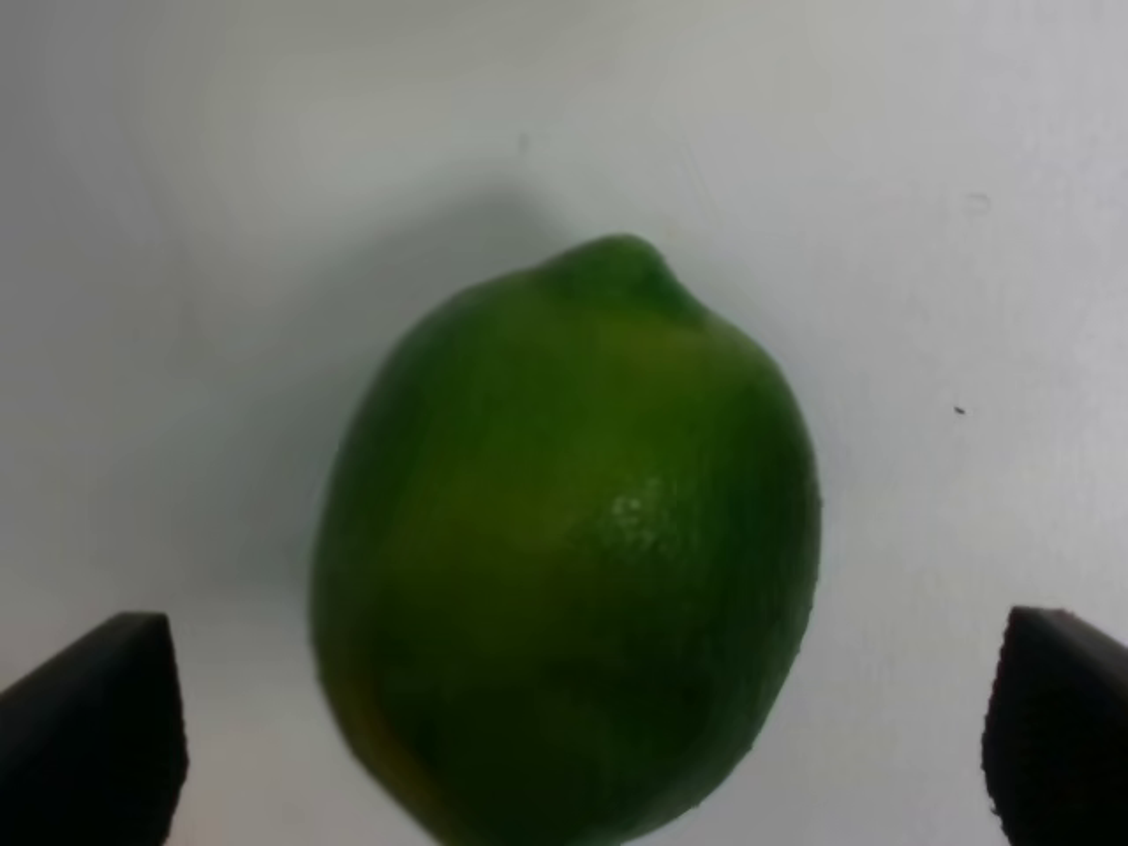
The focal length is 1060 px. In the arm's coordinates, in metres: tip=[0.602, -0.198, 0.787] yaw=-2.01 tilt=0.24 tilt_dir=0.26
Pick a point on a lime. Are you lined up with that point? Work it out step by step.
Lime: at (570, 549)
Where the gripper would land: (600, 702)
Offset right in the image ≈ -0.004 m
Offset up in the image ≈ 0.017 m
Image right, in the arm's axes = (cos(yaw), sin(yaw)) = (cos(-2.01), sin(-2.01)) = (-0.425, -0.905)
Image up, in the arm's axes = (-sin(yaw), cos(yaw)) = (0.905, -0.425)
Move = offset right × image right + offset up × image up = -0.004 × (-0.425, -0.905) + 0.017 × (0.905, -0.425) = (0.017, -0.004) m
Goal = tip + move = (0.602, -0.198) + (0.017, -0.004) = (0.619, -0.202) m
Distance to move = √(0.017² + (-0.004)²) = 0.017 m
Lined up (within 0.02 m)? 0.017 < 0.02, so yes
